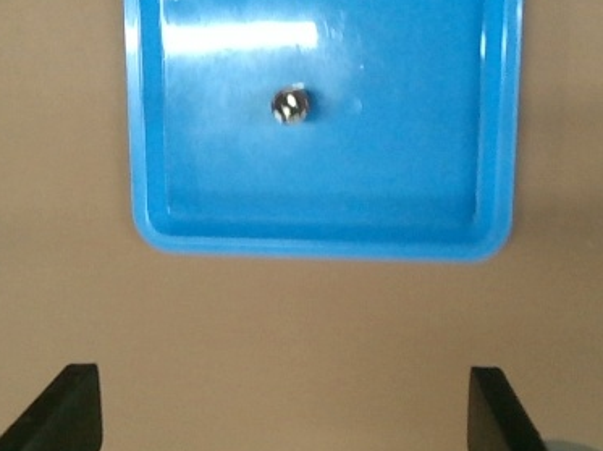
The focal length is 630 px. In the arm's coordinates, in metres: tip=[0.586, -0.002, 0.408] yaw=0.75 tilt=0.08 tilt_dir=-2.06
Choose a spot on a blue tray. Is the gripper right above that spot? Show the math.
Blue tray: at (395, 37)
Going straight down, the gripper lands at: (349, 181)
Error right in the image: about 0.043 m
Error up in the image: about 0.127 m
Image right, in the arm's axes = (cos(yaw), sin(yaw)) = (cos(0.75), sin(0.75)) = (0.732, 0.682)
Image up, in the arm's axes = (-sin(yaw), cos(yaw)) = (-0.682, 0.732)
Move = error right * image right + error up * image up = 0.043 * (0.732, 0.682) + 0.127 * (-0.682, 0.732) = (-0.055, 0.122) m
Goal = tip + move = (0.586, -0.002) + (-0.055, 0.122) = (0.531, 0.120) m
Distance to move = sqrt((-0.055)^2 + 0.122^2) = 0.134 m
Lined up (within 0.02 m)? 0.134 >= 0.02, so no
